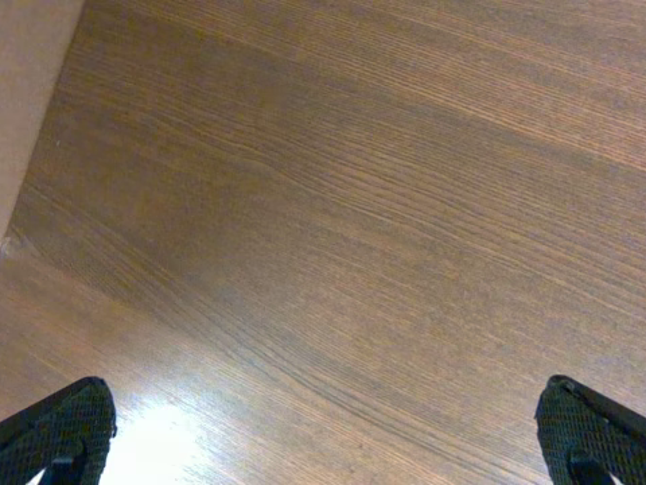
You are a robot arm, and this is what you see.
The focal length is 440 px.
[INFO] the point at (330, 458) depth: 0.378m
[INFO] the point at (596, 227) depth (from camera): 0.329m
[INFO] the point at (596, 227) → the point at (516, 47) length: 0.157m
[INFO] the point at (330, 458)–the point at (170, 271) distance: 0.228m
